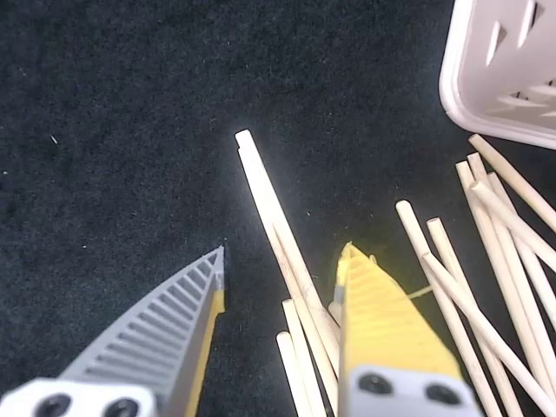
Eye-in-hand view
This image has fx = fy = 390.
> does the camera sit more than 20 cm from the spot at pixel column 21, row 148
Write 1 for yes and 0 for no.
0
> depth of the spot at pixel column 43, row 185
Reply in plain English.
The depth is 16 cm.
> How far apart, point to point, are the spot at pixel column 43, row 185 and the spot at pixel column 310, row 234? Reply in plain English.
Estimated: 11 cm.
> Give the 3D distance separating the spot at pixel column 421, row 280 and the spot at pixel column 115, row 65. Reply in plain English.
My estimate is 15 cm.
> What depth would a depth sensor at the camera report for the spot at pixel column 310, row 234? Reply in plain English.
Somewhere near 16 cm.
> how far the spot at pixel column 444, row 331 from the spot at pixel column 130, row 103
Reply in plain English.
approx 16 cm
> Find the distance between the spot at pixel column 130, row 103 and the camera. Reply in plain English.
Close to 16 cm.
